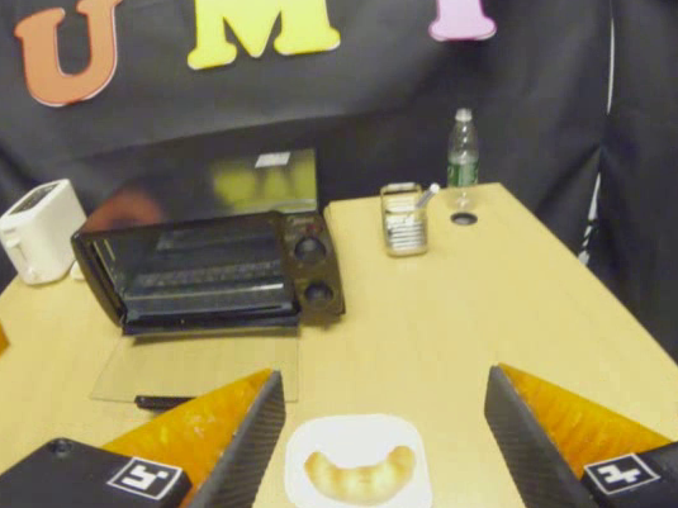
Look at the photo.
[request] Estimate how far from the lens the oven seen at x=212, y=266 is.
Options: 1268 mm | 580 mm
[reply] 580 mm
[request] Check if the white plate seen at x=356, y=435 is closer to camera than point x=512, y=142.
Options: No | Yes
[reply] Yes
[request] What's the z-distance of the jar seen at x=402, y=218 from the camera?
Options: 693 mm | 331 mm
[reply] 693 mm
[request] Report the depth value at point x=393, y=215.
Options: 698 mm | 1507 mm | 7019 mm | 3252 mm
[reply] 698 mm
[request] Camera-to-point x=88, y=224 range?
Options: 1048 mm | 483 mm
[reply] 483 mm
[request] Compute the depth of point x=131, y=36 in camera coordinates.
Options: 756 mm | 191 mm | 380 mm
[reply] 756 mm
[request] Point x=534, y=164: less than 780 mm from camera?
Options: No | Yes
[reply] No
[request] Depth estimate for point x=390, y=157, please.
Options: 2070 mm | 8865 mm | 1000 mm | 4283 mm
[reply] 1000 mm
